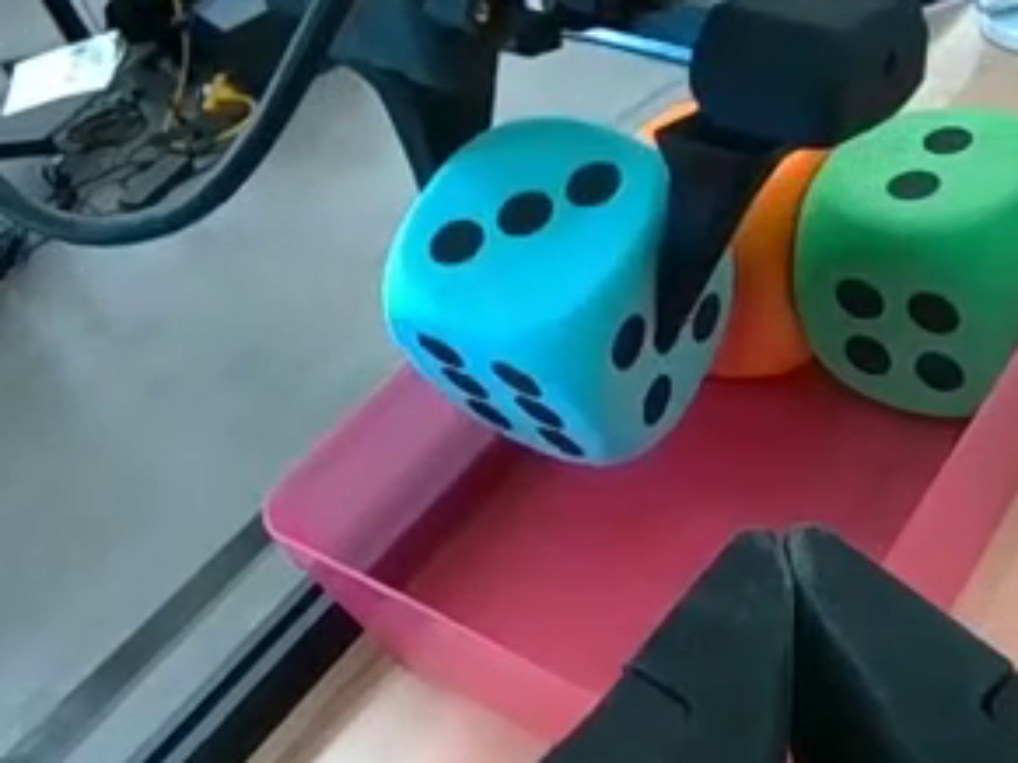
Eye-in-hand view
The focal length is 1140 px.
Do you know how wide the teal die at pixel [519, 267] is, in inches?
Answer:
3.9 inches
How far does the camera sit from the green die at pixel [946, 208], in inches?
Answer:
13.7 inches
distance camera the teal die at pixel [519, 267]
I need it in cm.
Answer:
30.0 centimeters
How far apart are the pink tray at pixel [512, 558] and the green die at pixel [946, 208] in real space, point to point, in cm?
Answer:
18.6 centimeters
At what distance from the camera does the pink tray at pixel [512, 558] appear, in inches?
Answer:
15.4 inches
